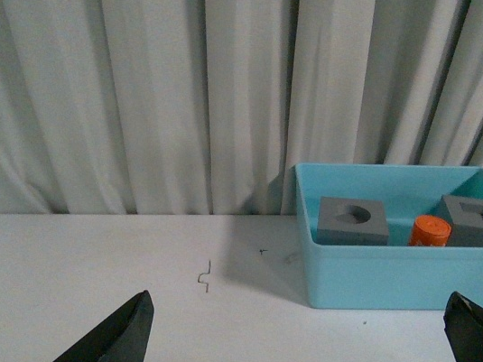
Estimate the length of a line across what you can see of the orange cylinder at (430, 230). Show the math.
Physical size ≈ 4.7 cm
Opposite edges: (412, 230), (451, 230)
Size in the image = 451 − 412 = 39 px
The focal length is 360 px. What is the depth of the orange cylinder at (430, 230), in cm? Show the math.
Distance from the camera = focal length × physical size / size in the image = 360 × 4.7 / 39 = 43.4 cm
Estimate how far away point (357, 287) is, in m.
0.427
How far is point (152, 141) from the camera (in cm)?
56.3
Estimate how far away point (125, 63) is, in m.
0.499
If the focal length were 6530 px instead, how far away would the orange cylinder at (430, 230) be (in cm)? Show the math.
Distance from the camera = focal length × physical size / size in the image = 6530 × 4.7 / 39 = 786.9 cm
